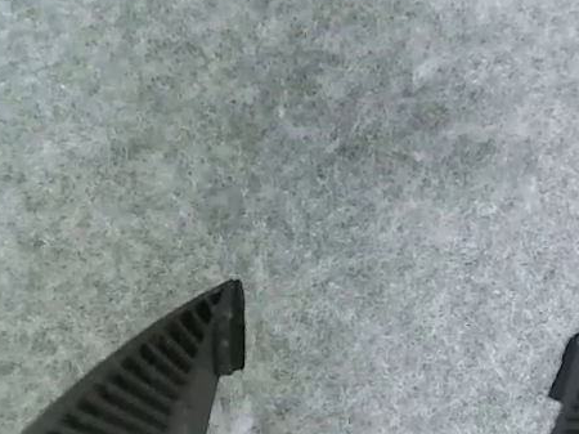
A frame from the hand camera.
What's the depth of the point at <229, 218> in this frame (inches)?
6.7 in

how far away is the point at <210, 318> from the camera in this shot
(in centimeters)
12.1 cm

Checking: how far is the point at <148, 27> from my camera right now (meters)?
0.168 m

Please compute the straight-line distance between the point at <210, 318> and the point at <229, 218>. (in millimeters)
53 mm

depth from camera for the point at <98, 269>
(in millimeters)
168 mm

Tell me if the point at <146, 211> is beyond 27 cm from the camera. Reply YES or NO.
NO

